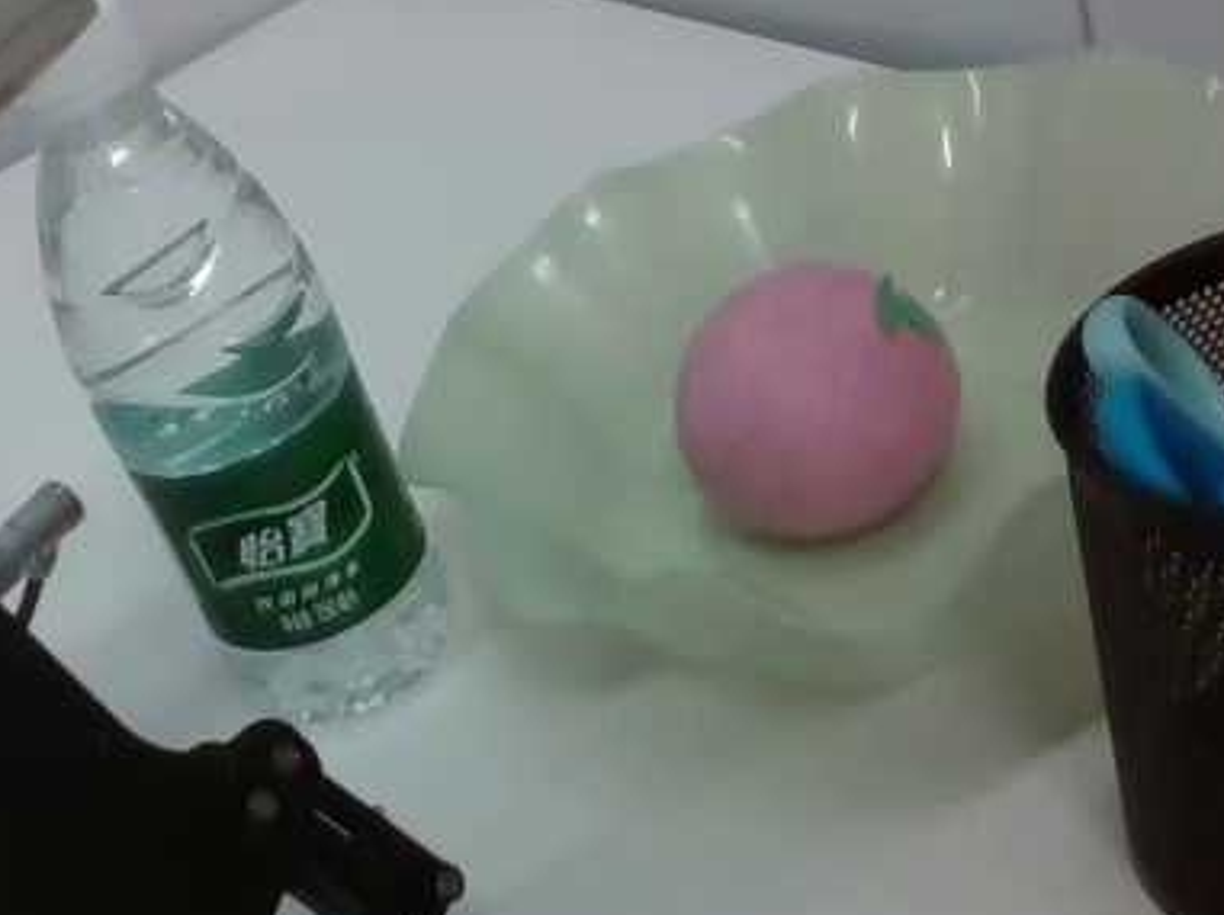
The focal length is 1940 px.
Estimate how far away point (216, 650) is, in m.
0.52
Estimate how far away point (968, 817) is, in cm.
38.6
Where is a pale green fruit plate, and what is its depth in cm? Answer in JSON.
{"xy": [1007, 187], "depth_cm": 49.8}
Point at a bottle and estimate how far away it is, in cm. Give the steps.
Pixel: (191, 309)
Endpoints: (98, 413), (325, 300)
Size in pixels = sqrt((325 - 98)^2 + (413 - 300)^2) = 254 px
True size ≈ 5.6 cm
Depth = focal length * true size / size in pixels = 1940 * 5.6 / 254 = 42.8 cm
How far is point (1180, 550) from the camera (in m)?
0.28
